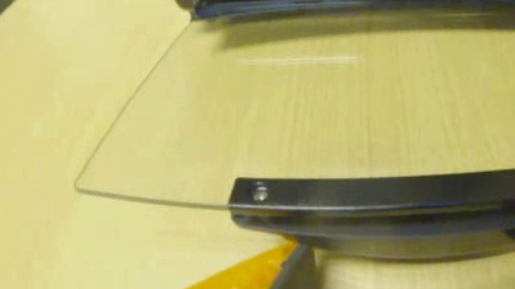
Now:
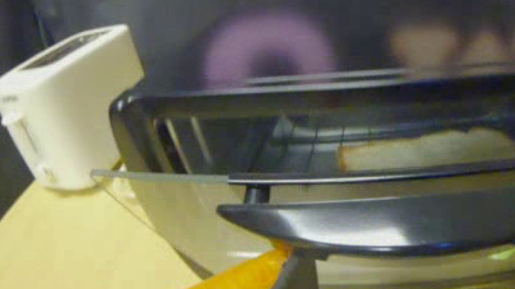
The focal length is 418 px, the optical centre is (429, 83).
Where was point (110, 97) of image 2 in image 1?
out of view
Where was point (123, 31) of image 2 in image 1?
out of view
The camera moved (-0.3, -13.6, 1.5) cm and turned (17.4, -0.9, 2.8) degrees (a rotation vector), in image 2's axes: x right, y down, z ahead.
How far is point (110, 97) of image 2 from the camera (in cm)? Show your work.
Match in image 1: out of view, so can't triangulate
Depth by eye ≈ 40.5 cm
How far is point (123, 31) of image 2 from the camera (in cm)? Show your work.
Match in image 1: out of view, so can't triangulate
Depth by eye ≈ 44.4 cm
